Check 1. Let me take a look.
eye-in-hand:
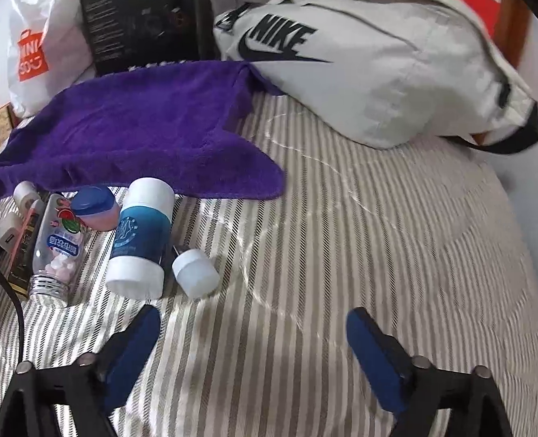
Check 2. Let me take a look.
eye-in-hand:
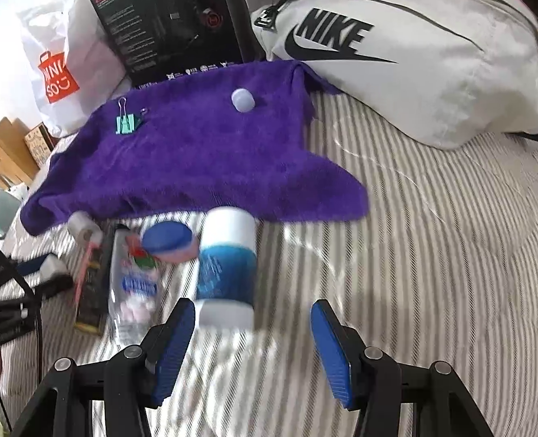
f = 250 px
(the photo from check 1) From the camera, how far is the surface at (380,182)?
20.7 cm
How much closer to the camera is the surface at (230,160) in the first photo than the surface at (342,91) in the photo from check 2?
10.0 cm
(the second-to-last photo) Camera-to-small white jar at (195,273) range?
12.9 cm
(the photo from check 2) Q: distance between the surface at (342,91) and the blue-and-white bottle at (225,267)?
25.3 cm
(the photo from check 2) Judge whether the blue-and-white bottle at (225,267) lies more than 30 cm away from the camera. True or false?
false
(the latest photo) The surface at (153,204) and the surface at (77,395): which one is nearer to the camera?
the surface at (77,395)
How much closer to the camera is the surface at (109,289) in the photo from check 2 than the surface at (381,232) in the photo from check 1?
3.7 cm
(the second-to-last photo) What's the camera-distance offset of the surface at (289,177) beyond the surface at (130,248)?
8.3 cm
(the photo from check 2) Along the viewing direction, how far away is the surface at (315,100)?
26.5 cm
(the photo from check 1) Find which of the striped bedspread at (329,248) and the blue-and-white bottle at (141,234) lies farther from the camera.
the striped bedspread
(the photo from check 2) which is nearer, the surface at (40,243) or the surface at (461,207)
the surface at (461,207)
